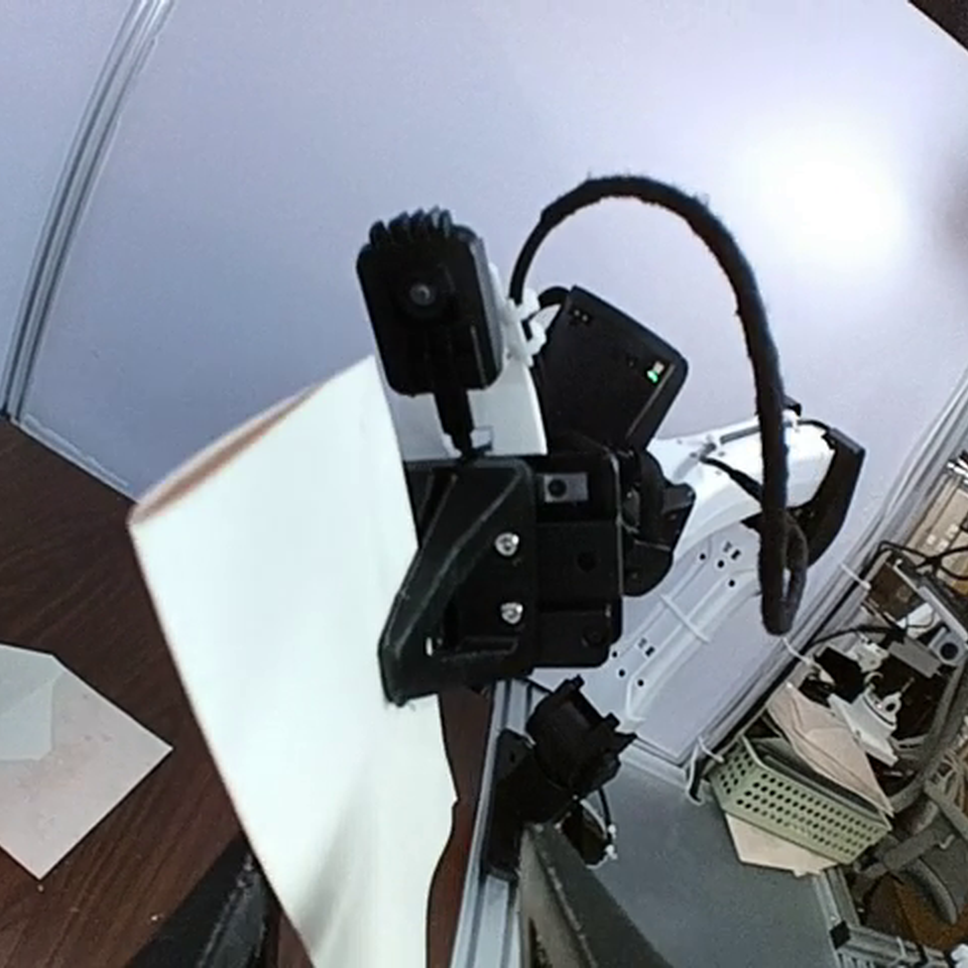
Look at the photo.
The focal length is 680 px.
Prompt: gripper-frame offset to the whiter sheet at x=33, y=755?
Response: left by 10.3 inches, down by 9.8 inches and forward by 9.5 inches

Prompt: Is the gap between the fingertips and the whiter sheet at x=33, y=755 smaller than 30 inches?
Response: yes

